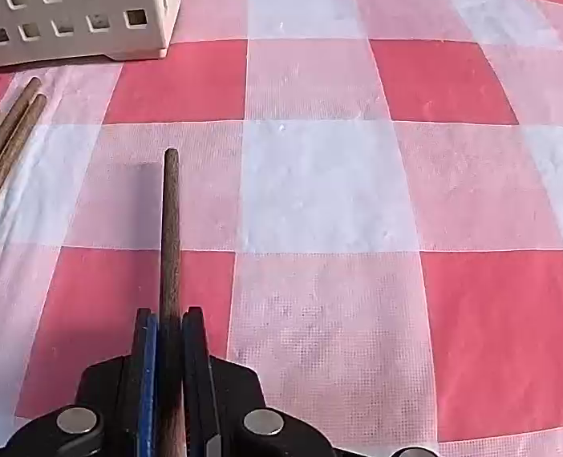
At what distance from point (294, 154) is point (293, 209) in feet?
0.080

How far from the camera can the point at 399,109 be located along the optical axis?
0.619 feet

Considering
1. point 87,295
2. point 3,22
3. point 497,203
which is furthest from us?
point 3,22

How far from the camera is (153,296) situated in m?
0.140

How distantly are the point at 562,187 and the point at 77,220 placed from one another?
0.580 ft

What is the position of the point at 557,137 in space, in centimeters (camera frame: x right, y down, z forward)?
(11.8, -3.5, 18.2)

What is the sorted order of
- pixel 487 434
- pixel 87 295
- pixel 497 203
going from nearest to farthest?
1. pixel 487 434
2. pixel 87 295
3. pixel 497 203

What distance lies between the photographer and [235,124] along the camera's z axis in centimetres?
18.2

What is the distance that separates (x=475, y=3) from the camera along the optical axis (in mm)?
243

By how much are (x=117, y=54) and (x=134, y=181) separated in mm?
77

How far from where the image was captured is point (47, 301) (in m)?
0.137

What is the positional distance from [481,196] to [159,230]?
0.361 feet

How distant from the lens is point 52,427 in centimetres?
7.3

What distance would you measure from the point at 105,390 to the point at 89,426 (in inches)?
0.56

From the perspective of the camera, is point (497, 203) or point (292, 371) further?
point (497, 203)

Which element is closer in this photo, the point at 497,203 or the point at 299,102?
the point at 497,203

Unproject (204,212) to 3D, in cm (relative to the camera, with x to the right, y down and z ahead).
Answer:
(-2.5, -0.5, 15.8)

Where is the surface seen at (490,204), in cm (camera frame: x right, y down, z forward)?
(7.3, -0.8, 16.1)

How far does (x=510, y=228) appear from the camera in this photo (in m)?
0.156

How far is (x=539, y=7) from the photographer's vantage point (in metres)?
0.247

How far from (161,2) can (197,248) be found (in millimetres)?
110

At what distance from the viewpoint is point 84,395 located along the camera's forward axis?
0.285ft

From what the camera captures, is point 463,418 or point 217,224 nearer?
point 463,418
